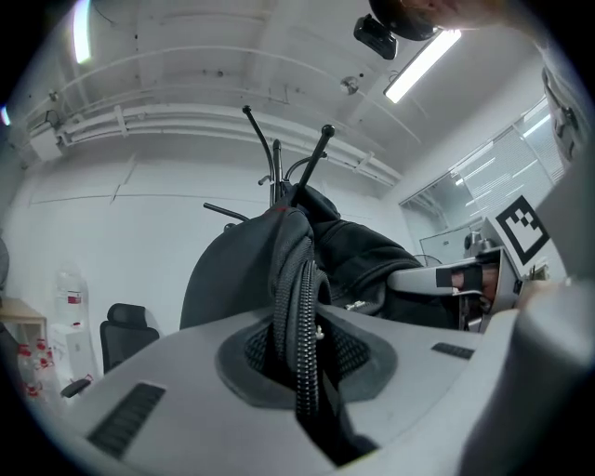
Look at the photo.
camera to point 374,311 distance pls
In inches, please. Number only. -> 5.7
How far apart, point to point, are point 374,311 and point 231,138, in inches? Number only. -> 89.1
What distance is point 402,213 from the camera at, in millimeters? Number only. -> 2112
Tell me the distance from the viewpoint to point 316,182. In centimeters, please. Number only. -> 188.1
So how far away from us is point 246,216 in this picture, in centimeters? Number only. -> 131.7
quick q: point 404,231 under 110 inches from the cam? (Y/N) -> Y
